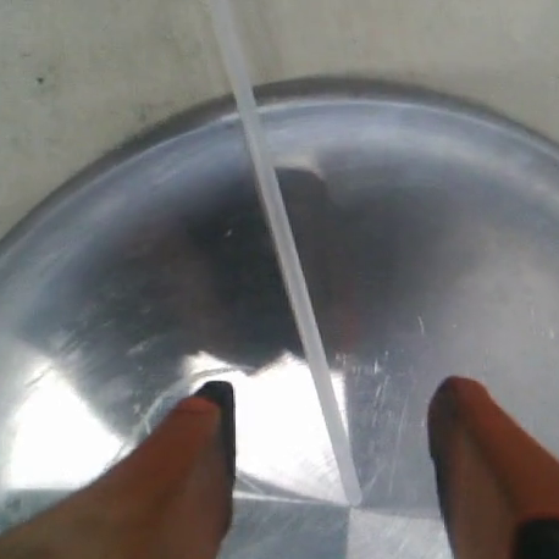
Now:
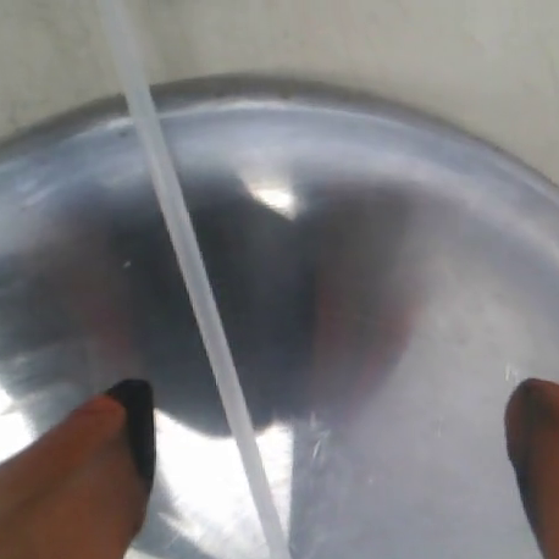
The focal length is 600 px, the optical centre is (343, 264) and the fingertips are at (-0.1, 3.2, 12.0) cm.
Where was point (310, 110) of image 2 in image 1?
[373, 103]
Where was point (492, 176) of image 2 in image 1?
[524, 155]
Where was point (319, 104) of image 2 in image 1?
[381, 98]
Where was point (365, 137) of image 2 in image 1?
[417, 124]
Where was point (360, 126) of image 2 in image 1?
[413, 115]
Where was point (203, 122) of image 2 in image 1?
[289, 117]
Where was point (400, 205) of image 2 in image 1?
[446, 183]
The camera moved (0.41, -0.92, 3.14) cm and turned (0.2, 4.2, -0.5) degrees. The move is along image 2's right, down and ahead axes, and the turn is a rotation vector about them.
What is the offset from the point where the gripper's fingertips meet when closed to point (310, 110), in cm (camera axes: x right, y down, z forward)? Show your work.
Match in image 1: (373, 103)
Lens distortion: small
Corrected for the turn = (373, 103) rotated by (-0.2, -4.2, 0.5) degrees = (330, 105)
Parallax in x = 330 - 310 = 20 px
Pixels from centre = 330 - 343 = -13 px
Depth = (focal length * move right - pixels from centre * move ahead) / parallax = (600 * 0.41 - (-13) * 3.14) / 20 = (246 - (-40.82)) / 20 = 286.82 / 20 = 14.3 cm
Right of the camera = (x - centre x) * depth / focal length = (310 - 343) * 14.3 / 600 = -0.8 cm
Down from the camera = (y - centre y) * depth / focal length = (110 - 264) * 14.3 / 600 = -3.7 cm
Offset = (right, down, depth) - fingertips = (-0.8, -3.7, 14.3) - (-0.1, 3.2, 12.0) = (-0.7, -6.9, 2.3) cm
Between the fingers? no
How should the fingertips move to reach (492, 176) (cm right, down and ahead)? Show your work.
Match in image 1: (524, 155)
Lens distortion: small
Corrected for the turn = (524, 155) rotated by (-0.2, -4.2, 0.5) degrees = (478, 161)
Parallax in y = 161 - 176 = -15 px
Pixels from centre = 161 - 264 = -103 px
Depth = (focal length * move down - pixels from centre * move ahead) / parallax = (600 * (-0.92) - (-103) * 3.14) / (-15) = (-552 - (-323.42)) / (-15) = -228.58 / (-15) = 15.2 cm
Right of the camera = (x - centre x) * depth / focal length = (492 - 343) * 15.2 / 600 = 3.8 cm
Down from the camera = (y - centre y) * depth / focal length = (176 - 264) * 15.2 / 600 = -2.2 cm
Offset = (right, down, depth) - fingertips = (3.8, -2.2, 15.2) - (-0.1, 3.2, 12.0) = (3.9, -5.4, 3.2) cm
Between the fingers? no
